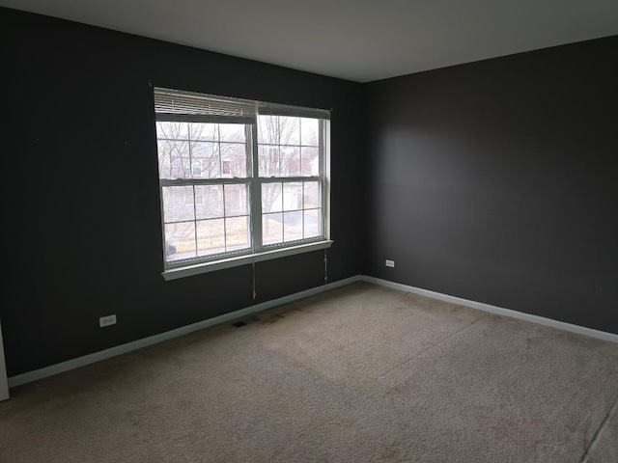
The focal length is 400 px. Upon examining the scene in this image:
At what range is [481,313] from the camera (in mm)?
3988

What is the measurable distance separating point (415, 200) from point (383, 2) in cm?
246

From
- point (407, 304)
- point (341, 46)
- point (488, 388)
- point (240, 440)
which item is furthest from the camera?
point (407, 304)

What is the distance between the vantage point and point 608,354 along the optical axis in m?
3.09

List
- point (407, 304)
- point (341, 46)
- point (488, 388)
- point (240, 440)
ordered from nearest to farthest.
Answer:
point (240, 440) → point (488, 388) → point (341, 46) → point (407, 304)

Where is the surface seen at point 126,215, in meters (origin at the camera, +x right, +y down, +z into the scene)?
(-1.40, -0.12, 3.09)

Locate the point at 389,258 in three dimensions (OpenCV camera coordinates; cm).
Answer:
(97, 32, 482)

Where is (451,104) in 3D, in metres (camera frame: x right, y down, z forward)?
(1.45, -1.29, 4.07)

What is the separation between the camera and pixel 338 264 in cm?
485

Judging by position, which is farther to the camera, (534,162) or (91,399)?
(534,162)

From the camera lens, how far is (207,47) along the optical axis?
3309 mm

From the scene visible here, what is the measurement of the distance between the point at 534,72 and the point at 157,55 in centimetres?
317

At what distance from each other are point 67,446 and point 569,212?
397 cm

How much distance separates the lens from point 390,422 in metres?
2.29

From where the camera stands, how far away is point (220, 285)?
3729 millimetres

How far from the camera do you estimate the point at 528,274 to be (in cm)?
373

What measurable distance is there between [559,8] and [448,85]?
1.57m

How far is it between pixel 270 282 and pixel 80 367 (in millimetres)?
1828

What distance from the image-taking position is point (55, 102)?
2695 mm

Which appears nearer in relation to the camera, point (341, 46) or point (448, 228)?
point (341, 46)

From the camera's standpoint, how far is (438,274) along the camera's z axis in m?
4.38

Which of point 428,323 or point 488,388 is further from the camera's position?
point 428,323

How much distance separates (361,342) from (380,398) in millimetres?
815
